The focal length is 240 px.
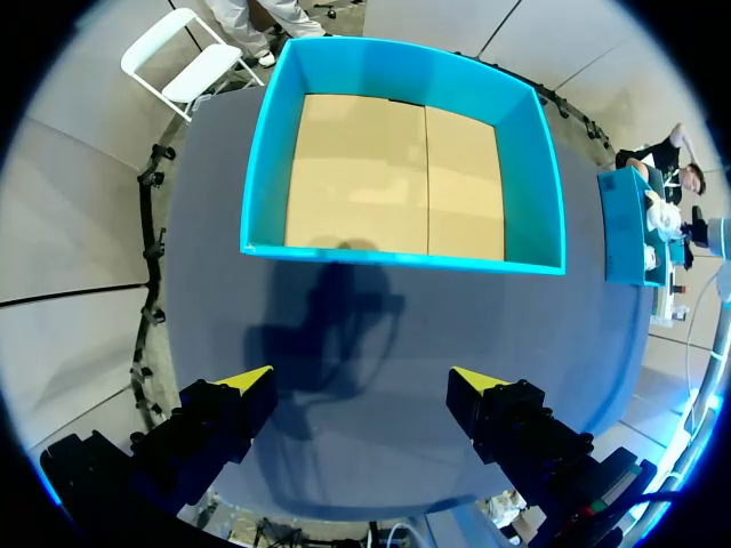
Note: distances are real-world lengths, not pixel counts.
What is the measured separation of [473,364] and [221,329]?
1.416 ft

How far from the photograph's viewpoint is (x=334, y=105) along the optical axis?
326mm

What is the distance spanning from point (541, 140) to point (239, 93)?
529 millimetres

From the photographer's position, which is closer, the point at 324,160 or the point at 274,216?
the point at 274,216

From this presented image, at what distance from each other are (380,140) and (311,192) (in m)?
0.138

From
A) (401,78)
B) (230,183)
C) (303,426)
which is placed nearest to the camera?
(401,78)

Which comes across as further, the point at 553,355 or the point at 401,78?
the point at 553,355

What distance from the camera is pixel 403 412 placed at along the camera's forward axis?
14.51 inches

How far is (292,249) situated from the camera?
0.204 meters

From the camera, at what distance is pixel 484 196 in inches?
13.95

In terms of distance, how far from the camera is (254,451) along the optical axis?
0.354 metres

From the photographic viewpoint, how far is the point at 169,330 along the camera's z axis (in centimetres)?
33.0

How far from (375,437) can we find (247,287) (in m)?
0.339

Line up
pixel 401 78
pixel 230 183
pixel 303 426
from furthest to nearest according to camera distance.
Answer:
pixel 303 426
pixel 230 183
pixel 401 78

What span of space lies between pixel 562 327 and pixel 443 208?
382 mm

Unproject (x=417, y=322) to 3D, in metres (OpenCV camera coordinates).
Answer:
(0.083, 0.066, 0.362)

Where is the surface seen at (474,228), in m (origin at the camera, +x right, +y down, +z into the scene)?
(0.180, -0.082, 0.356)

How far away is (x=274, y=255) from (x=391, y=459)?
430 mm

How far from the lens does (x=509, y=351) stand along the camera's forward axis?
37.9cm

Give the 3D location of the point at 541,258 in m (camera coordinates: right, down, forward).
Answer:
(0.247, -0.029, 0.267)

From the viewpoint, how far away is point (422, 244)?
1.149ft

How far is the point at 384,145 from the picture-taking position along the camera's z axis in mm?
337

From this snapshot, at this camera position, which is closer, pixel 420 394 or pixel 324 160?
pixel 324 160
